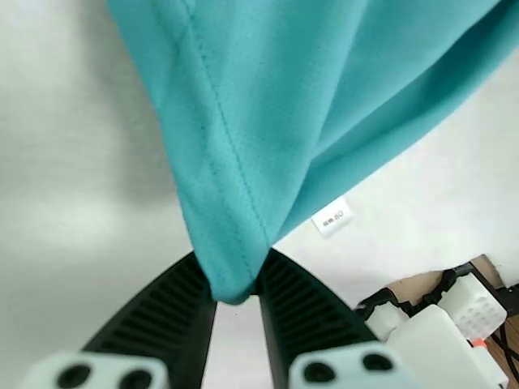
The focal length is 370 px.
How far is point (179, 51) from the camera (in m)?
0.095
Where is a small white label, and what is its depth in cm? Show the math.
Pixel: (333, 216)
Endpoints: (317, 228), (349, 206)
Span in pixels = √((349 - 317)² + (228 - 206)²) = 39 px
Actual span ≈ 1.9 cm
Distance = focal length · actual span / span in pixels = 370 · 1.9 / 39 = 18.0 cm
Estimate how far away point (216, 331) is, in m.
0.209
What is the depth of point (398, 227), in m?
0.193
